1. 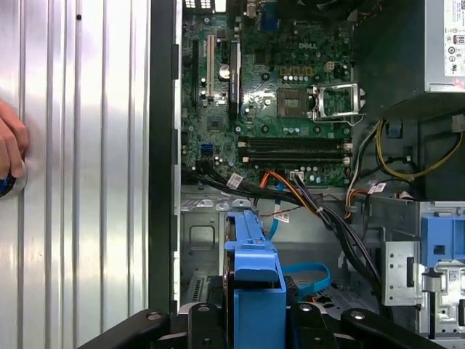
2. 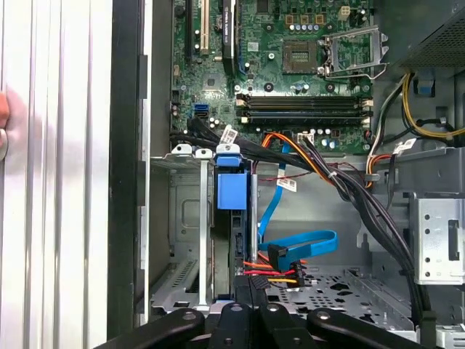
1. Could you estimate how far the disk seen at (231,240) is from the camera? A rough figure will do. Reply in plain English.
Measured from the camera, the disk seen at (231,240) is 214 millimeters away.
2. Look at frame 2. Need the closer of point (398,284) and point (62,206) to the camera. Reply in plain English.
Of point (398,284) and point (62,206), the shallower in depth is point (398,284).
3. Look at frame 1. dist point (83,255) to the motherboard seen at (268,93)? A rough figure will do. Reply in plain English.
Point (83,255) and the motherboard seen at (268,93) sit about 355 millimeters from each other.
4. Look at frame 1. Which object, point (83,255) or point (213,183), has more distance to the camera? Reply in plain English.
Of point (83,255) and point (213,183), the one sitting further away is point (83,255).
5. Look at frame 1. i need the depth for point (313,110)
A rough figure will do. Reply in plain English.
Point (313,110) lies at roughly 408 millimeters from the camera.
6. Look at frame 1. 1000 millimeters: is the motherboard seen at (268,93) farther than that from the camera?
no
